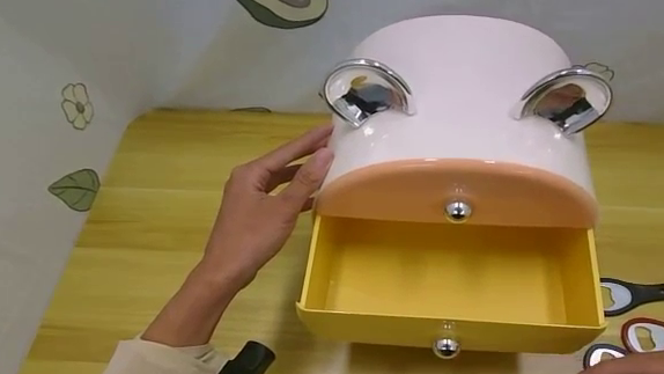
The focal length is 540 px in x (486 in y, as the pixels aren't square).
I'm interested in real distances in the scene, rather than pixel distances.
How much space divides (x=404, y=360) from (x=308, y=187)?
238 millimetres

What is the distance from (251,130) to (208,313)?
376 millimetres

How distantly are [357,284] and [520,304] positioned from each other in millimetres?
141

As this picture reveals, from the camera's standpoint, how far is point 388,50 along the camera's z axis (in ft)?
1.466

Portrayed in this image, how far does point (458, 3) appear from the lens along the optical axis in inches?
21.14

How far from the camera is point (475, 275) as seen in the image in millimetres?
458

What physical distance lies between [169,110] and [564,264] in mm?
547

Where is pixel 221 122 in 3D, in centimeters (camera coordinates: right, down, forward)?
(-14.1, -9.2, 73.4)

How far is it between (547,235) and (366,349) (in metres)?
0.219

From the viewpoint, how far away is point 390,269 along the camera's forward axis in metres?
0.473

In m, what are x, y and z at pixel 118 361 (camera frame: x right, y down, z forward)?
(-0.141, 0.130, 0.374)

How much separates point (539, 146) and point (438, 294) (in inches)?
6.48

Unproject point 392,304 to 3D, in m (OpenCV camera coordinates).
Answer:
(0.050, 0.110, 0.445)

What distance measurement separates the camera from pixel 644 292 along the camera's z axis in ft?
1.698

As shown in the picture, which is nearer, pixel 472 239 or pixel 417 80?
pixel 417 80

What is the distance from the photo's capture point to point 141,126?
0.746 metres

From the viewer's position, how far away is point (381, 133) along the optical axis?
0.402 m

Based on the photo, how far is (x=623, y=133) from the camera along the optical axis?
63.1 centimetres

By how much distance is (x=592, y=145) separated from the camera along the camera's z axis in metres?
0.624
